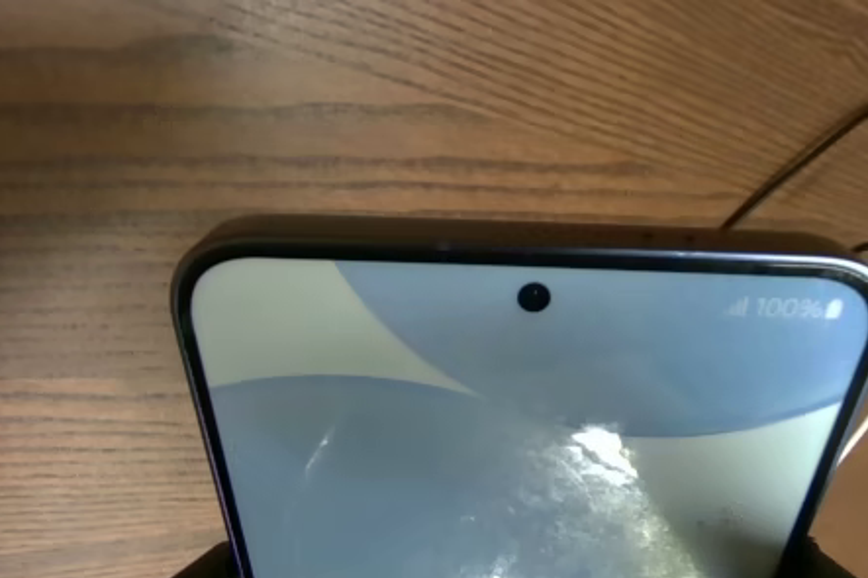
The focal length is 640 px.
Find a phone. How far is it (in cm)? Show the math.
Location: (524, 408)
Endpoints: (212, 460), (833, 460)
Size in the image = 833 − 212 = 621 px
Physical size ≈ 7.3 cm
Depth = focal length × physical size ÷ size in the image = 640 × 7.3 ÷ 621 = 7.5 cm
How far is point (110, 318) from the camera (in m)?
0.210
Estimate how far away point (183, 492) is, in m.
0.255
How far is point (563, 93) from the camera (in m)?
0.257
